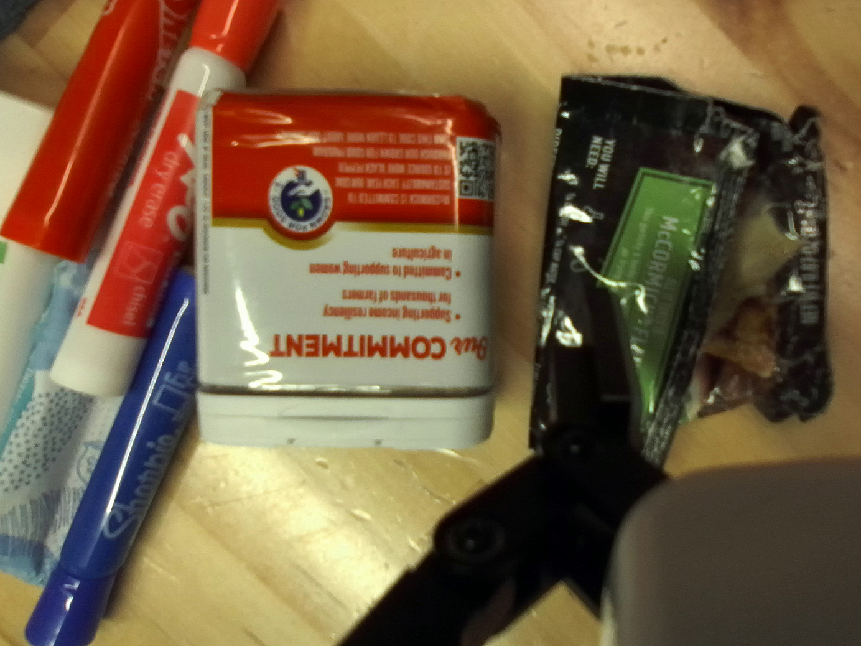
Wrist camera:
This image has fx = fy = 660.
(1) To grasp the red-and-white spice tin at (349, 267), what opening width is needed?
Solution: 2.6 inches.
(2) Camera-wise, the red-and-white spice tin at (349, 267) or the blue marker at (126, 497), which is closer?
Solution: The red-and-white spice tin.
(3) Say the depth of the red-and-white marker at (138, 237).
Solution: 6.6 inches.
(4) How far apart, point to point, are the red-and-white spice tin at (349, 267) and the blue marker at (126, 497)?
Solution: 3.9 inches.
